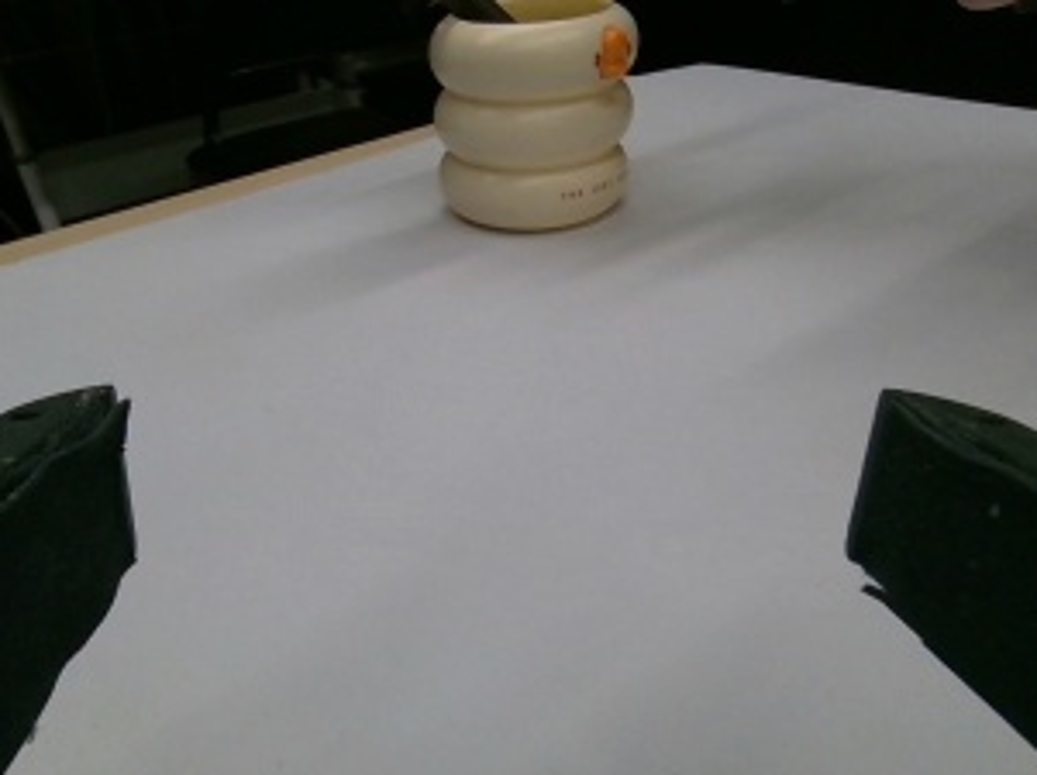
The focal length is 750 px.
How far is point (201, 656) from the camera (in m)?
0.19
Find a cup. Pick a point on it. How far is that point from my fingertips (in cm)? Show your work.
Where the fingertips would meet: at (504, 427), depth ≈ 11.2 cm
Cup: at (532, 115), depth ≈ 35.5 cm
Forward = object depth - fingertip depth = 35.5 - 11.2 = 24.3 cm
Right of the fingertips ≈ 3.5 cm
Down from the fingertips ≈ -14.4 cm
Total distance = sqrt(forward^2 + right^2 + down^2) = sqrt(24.3^2 + 3.5^2 + (-14.4)^2) = 28.5 cm
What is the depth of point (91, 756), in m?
0.17
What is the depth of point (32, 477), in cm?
7.2
